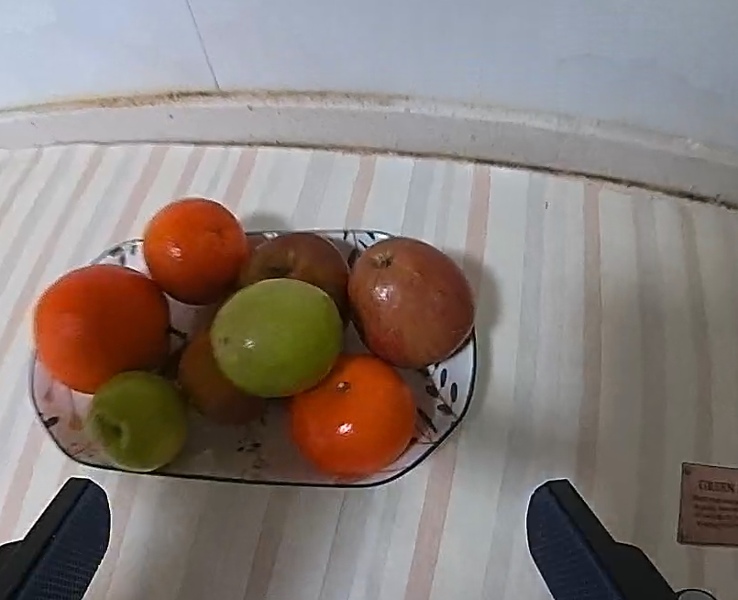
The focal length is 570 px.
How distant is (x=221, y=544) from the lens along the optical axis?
0.29 metres

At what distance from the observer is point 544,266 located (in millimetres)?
363

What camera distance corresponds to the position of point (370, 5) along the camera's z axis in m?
0.32

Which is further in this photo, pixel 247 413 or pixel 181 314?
pixel 181 314

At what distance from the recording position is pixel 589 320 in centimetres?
34.2

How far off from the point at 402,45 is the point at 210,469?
0.943ft

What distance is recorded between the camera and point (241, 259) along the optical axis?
319mm

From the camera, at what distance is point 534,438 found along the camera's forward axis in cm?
30.8

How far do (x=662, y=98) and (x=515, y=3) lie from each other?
123mm

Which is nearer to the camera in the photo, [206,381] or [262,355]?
[262,355]

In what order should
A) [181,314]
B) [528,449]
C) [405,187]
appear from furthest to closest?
1. [405,187]
2. [181,314]
3. [528,449]

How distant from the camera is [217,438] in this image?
0.30 metres

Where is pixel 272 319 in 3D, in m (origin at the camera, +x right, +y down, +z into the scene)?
(-0.041, 0.008, 0.242)

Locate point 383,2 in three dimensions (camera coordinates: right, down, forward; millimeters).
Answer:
(13, -186, 321)

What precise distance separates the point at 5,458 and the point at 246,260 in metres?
0.22

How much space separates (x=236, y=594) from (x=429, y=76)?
0.35 meters

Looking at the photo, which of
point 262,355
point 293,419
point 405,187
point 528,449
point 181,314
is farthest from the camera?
point 405,187

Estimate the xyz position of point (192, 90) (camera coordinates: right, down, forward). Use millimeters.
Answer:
(-135, -167, 410)

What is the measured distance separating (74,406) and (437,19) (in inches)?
13.16

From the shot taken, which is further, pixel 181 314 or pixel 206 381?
pixel 181 314

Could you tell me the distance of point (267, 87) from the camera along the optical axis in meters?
0.40

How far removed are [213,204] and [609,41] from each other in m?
0.27

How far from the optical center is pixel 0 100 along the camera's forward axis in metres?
0.43
